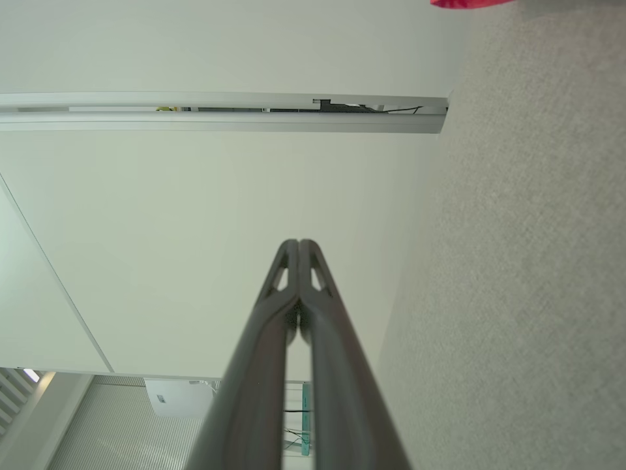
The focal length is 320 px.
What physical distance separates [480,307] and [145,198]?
2.501ft

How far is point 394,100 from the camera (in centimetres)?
62.6

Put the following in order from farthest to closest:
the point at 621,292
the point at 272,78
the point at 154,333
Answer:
the point at 154,333 → the point at 272,78 → the point at 621,292

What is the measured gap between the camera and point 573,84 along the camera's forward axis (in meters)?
0.162

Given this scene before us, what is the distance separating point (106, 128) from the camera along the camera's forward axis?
2.167 ft

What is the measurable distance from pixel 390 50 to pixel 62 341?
1403 millimetres

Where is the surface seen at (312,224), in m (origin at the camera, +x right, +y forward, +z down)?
(-0.002, 0.805, -0.029)

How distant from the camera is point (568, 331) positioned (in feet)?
0.534

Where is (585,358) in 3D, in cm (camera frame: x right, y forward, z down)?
(13.1, 15.3, 5.9)

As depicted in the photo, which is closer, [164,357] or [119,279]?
[119,279]

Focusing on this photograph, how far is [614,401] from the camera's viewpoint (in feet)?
0.450

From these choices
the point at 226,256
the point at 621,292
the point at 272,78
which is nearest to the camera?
the point at 621,292

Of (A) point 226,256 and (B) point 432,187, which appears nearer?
(B) point 432,187

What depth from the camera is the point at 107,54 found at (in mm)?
581

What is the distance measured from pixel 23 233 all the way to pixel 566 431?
114.5cm

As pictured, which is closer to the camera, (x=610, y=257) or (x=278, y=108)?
(x=610, y=257)

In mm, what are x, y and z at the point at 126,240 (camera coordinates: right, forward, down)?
(-503, 847, 14)

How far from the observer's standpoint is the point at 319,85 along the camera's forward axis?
613mm

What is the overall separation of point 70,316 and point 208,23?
103.3 cm

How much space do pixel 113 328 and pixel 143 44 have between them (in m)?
0.934

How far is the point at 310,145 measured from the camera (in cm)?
68.1

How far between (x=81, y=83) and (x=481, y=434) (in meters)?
0.837

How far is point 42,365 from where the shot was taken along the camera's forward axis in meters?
1.216
